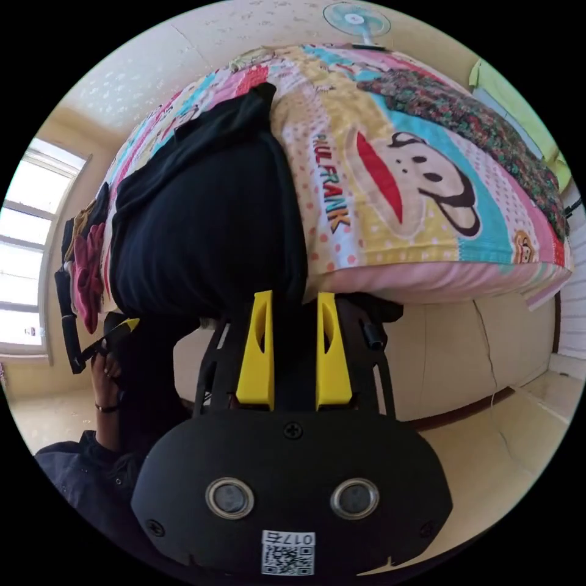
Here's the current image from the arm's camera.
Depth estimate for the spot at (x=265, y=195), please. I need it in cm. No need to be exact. Roughly 18cm.
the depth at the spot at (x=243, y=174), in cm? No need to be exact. That's 19cm.
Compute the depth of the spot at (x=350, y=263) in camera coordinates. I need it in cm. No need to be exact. Somewhere near 16cm.
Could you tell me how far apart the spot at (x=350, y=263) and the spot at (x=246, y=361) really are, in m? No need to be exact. Roughly 0.13m.
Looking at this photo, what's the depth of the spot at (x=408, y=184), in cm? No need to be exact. The camera is 15cm from the spot at (x=408, y=184).
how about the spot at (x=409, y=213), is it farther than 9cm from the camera Yes
